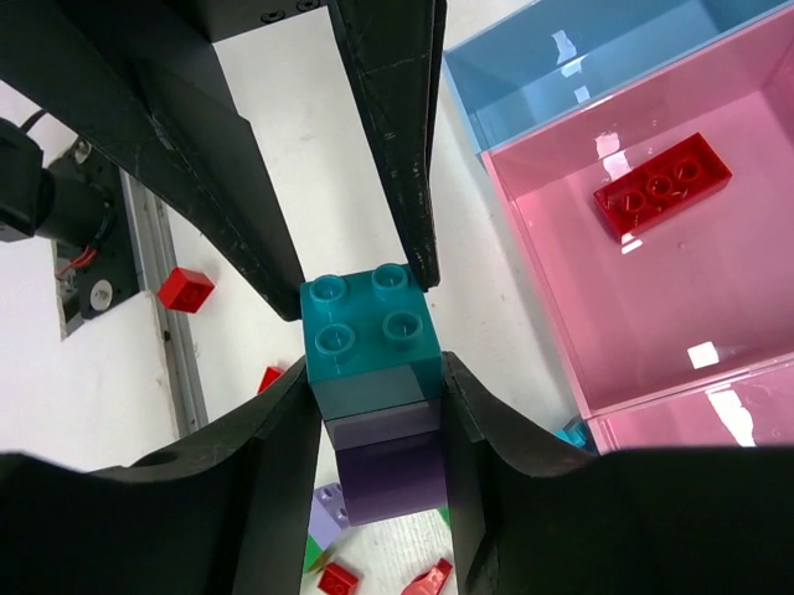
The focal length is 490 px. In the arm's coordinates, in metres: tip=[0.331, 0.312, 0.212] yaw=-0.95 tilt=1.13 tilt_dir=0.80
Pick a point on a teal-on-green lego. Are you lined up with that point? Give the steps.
Teal-on-green lego: at (367, 325)
Where the gripper would land, going straight down: (382, 364)
Error right in the image ≈ 0.009 m (measured parallel to the ground, though from here the point appears left of the landing spot)
Error up in the image ≈ 0.006 m
Image right, in the arm's axes = (cos(yaw), sin(yaw)) = (cos(-0.95), sin(-0.95)) = (0.582, -0.813)
Image up, in the arm's axes = (-sin(yaw), cos(yaw)) = (0.813, 0.582)
Move = error right * image right + error up * image up = 0.009 * (0.582, -0.813) + 0.006 * (0.813, 0.582) = (0.010, -0.004) m
Goal = tip + move = (0.331, 0.312) + (0.010, -0.004) = (0.341, 0.308) m
Length of the move = sqrt(0.010^2 + (-0.004)^2) = 0.011 m
Lined up (within 0.02 m)? 0.011 < 0.02, so yes
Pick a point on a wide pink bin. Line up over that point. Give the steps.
Wide pink bin: at (674, 319)
Where the gripper would land, going straight down: (382, 364)
Error right in the image ≈ 0.108 m
Error up in the image ≈ 0.036 m
Image right, in the arm's axes = (cos(yaw), sin(yaw)) = (cos(-0.95), sin(-0.95)) = (0.582, -0.813)
Image up, in the arm's axes = (-sin(yaw), cos(yaw)) = (0.813, 0.582)
Move = error right * image right + error up * image up = 0.108 * (0.582, -0.813) + 0.036 * (0.813, 0.582) = (0.092, -0.067) m
Goal = tip + move = (0.331, 0.312) + (0.092, -0.067) = (0.423, 0.245) m
Length of the move = sqrt(0.092^2 + (-0.067)^2) = 0.114 m
Lined up before the move (within 0.02 m)? 0.114 >= 0.02, so no
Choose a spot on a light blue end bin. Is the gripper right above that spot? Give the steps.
Light blue end bin: at (558, 55)
Where the gripper would land, going straight down: (382, 364)
Error right in the image ≈ 0.059 m
Error up in the image ≈ 0.213 m
Image right, in the arm's axes = (cos(yaw), sin(yaw)) = (cos(-0.95), sin(-0.95)) = (0.582, -0.813)
Image up, in the arm's axes = (-sin(yaw), cos(yaw)) = (0.813, 0.582)
Move = error right * image right + error up * image up = 0.059 * (0.582, -0.813) + 0.213 * (0.813, 0.582) = (0.208, 0.076) m
Goal = tip + move = (0.331, 0.312) + (0.208, 0.076) = (0.539, 0.388) m
Length of the move = sqrt(0.208^2 + 0.076^2) = 0.221 m
Lined up (within 0.02 m)? 0.221 >= 0.02, so no
